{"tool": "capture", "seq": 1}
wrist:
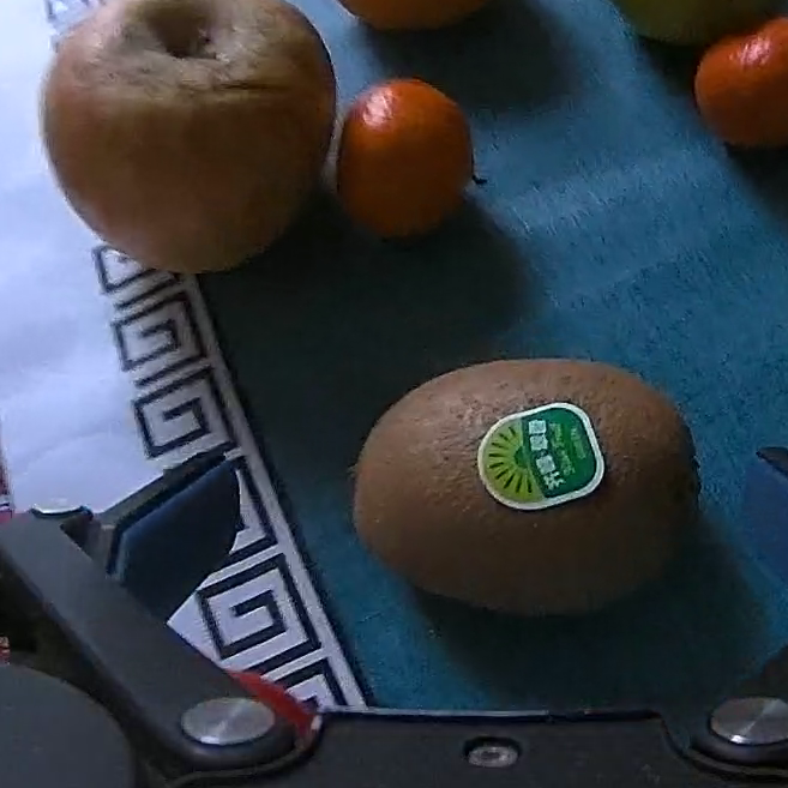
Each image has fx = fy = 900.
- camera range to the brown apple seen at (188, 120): 17.3 cm
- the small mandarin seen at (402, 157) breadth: 3.2 cm
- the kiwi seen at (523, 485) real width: 6.3 cm
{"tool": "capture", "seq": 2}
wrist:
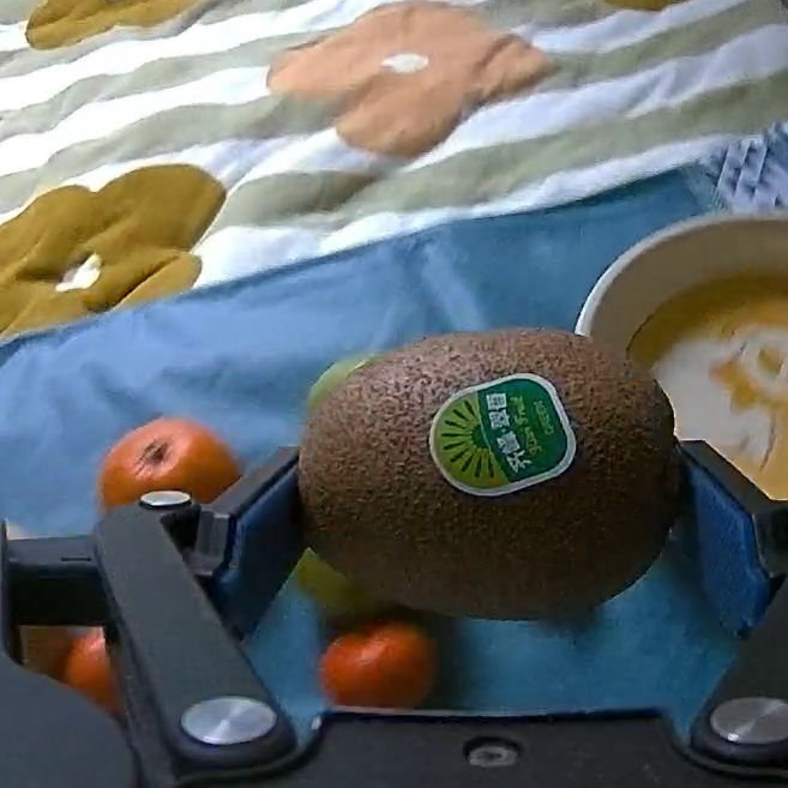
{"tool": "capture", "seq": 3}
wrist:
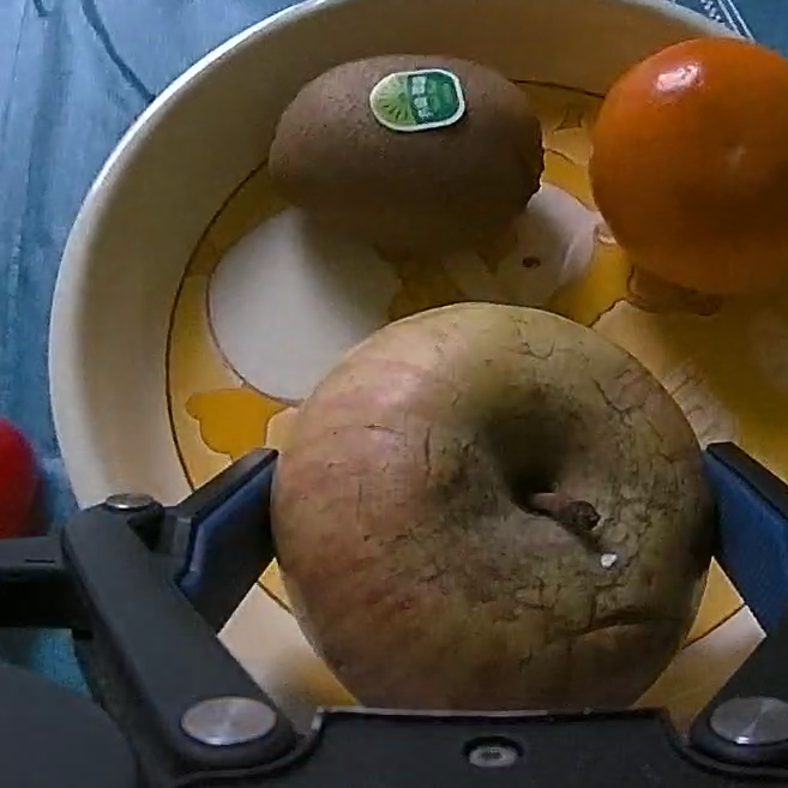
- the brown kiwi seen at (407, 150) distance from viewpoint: 19.4 cm
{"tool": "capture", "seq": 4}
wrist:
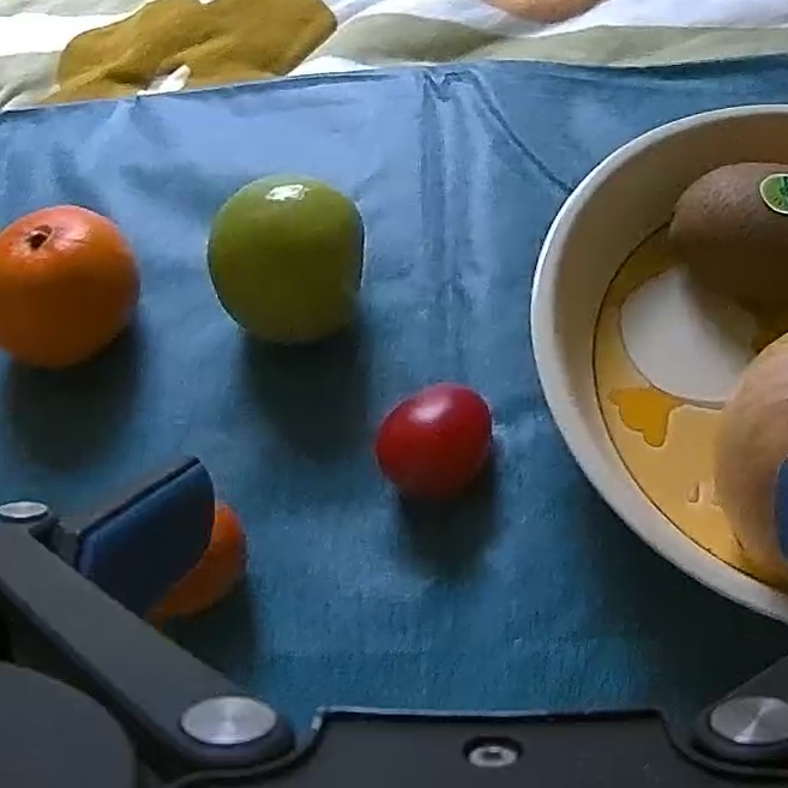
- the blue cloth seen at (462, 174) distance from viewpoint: 34.2 cm
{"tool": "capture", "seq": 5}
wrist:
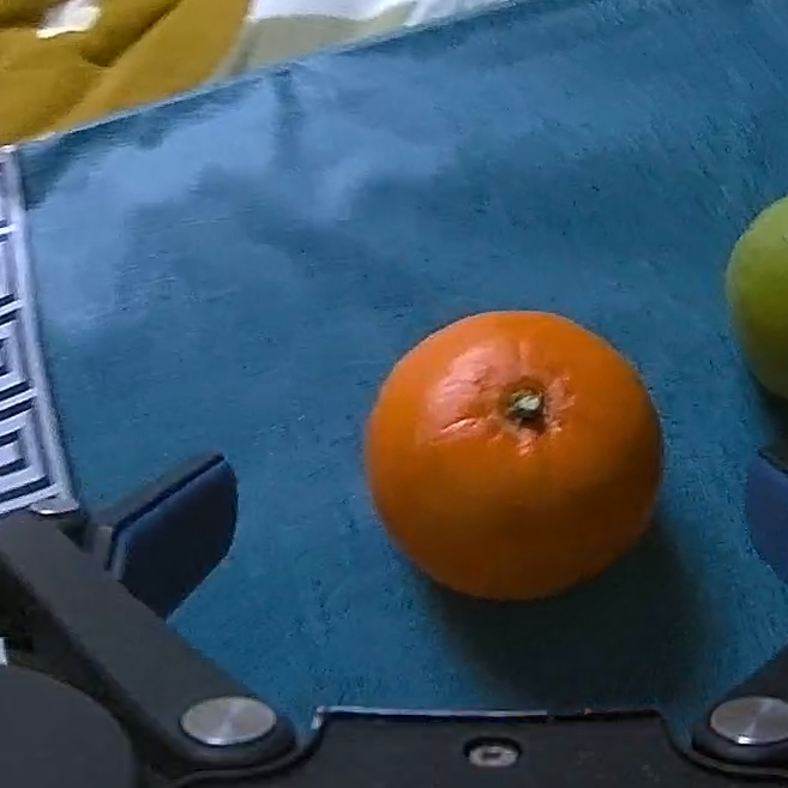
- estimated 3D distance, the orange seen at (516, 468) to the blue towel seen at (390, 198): 9.7 cm
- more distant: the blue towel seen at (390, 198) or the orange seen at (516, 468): The blue towel
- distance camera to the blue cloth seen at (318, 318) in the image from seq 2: 41.7 cm
